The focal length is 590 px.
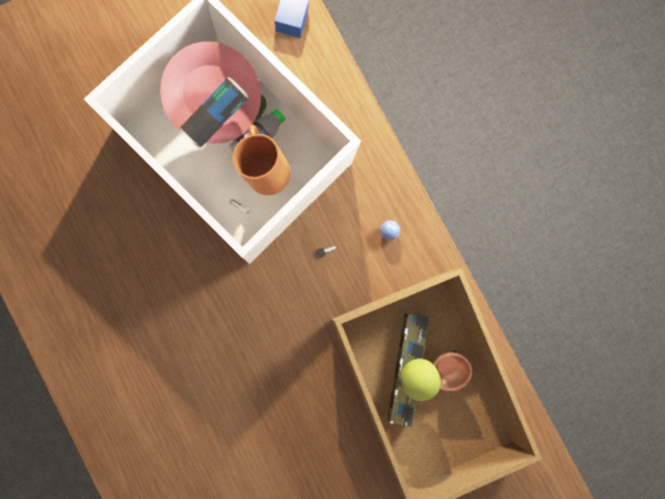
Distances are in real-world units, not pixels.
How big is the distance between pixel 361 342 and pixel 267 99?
1.787 ft

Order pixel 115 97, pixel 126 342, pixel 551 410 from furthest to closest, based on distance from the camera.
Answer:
pixel 551 410 > pixel 126 342 > pixel 115 97

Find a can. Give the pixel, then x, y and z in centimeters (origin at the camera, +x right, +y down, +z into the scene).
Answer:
(214, 112), at (-21.4, -24.8, 106.0)

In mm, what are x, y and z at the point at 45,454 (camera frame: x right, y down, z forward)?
(-945, 675, 1919)

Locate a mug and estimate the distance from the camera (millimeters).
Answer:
(260, 161), 1145 millimeters

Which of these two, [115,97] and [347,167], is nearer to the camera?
[115,97]

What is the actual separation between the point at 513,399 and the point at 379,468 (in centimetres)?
30.4

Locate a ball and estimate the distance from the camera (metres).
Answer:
[390, 230], 1.187 metres

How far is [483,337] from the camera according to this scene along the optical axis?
3.641 ft

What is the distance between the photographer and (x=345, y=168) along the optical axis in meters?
1.226

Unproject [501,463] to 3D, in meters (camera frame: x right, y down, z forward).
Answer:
(0.321, 0.406, 1.115)

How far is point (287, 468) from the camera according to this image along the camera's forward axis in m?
1.168

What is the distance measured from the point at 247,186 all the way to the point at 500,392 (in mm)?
652

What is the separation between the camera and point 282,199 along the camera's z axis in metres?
1.215

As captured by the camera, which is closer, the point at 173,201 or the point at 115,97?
the point at 115,97

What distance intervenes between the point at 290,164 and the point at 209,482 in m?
0.661

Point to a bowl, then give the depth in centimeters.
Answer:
(453, 371), 117.2 centimeters

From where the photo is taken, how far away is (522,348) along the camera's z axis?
2.057 m

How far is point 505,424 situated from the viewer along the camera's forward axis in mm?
1199

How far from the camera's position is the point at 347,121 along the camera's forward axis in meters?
1.243

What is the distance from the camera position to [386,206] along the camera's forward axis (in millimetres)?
1231
